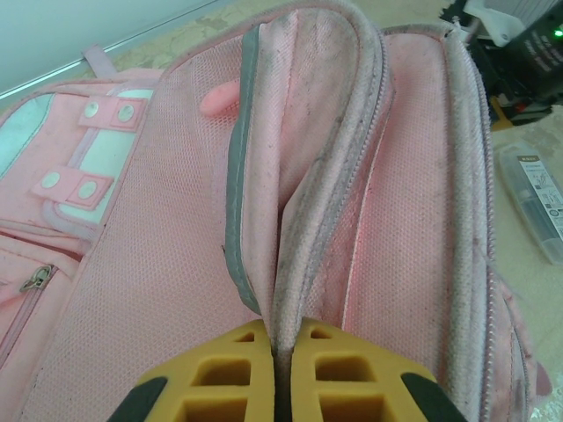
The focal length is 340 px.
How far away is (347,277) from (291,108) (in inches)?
2.31

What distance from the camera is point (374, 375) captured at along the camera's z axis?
0.063m

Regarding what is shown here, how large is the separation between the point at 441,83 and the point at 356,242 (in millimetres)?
60

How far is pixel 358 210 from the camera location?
10.1 centimetres

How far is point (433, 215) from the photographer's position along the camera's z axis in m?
0.093

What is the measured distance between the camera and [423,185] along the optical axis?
9.8 cm

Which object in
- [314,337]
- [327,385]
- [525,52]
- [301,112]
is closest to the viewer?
[327,385]

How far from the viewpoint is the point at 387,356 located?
0.069 metres

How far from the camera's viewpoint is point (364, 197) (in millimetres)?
103

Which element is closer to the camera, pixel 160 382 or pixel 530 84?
pixel 160 382

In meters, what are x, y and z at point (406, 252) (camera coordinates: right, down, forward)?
(0.035, 0.012, 0.093)

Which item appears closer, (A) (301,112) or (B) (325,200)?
(B) (325,200)

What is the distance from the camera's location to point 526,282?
12.16 inches

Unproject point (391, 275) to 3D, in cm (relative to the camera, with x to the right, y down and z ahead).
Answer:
(3.0, 1.8, 9.2)

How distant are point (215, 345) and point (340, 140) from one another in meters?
0.060

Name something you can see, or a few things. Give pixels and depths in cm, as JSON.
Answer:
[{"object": "case", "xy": [532, 198], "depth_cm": 34.1}]

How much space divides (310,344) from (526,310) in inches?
12.19

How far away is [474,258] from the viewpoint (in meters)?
0.084
